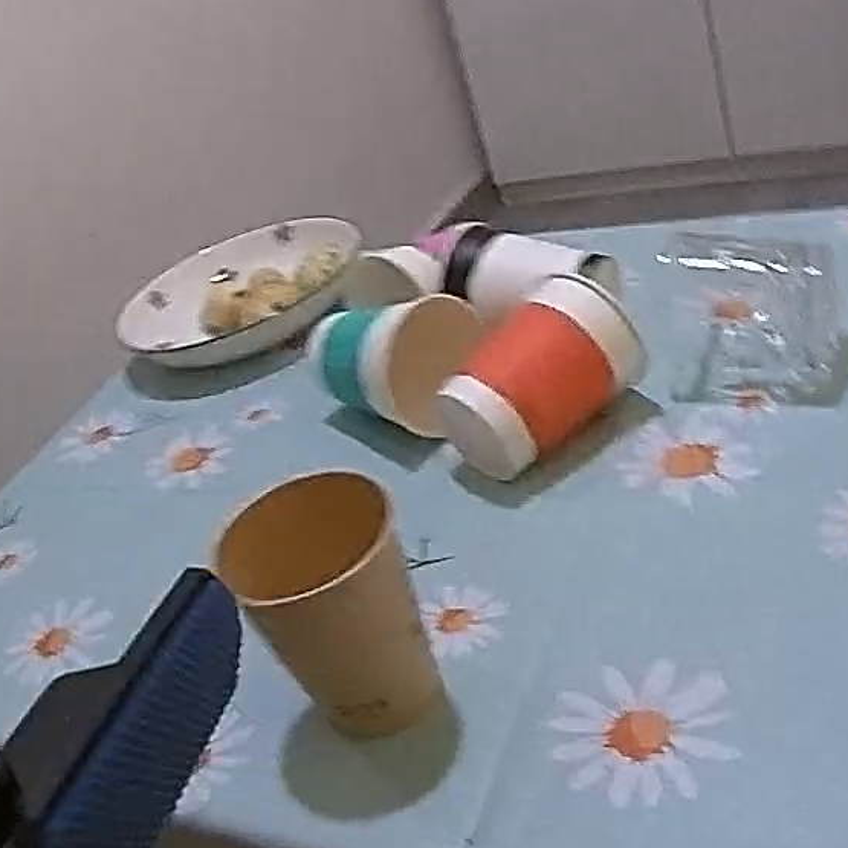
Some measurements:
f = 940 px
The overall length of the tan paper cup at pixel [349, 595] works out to 10.2cm.
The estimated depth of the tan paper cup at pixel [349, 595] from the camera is 29.5cm.
